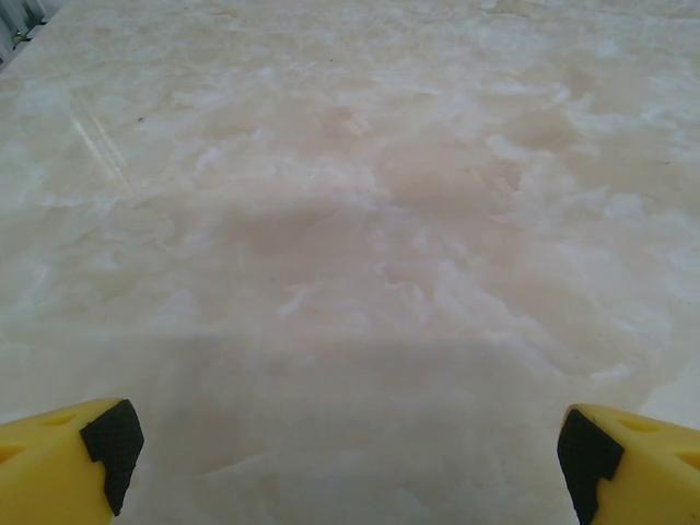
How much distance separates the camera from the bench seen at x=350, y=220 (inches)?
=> 8 in.
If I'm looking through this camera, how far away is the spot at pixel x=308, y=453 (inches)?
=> 6 in.
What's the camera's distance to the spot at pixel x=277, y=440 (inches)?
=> 6 in.
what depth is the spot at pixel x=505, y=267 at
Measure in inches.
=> 7 in.
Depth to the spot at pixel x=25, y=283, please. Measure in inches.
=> 7 in.
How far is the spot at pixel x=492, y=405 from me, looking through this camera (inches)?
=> 6 in.
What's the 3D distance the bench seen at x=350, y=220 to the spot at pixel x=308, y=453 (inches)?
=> 4 in.
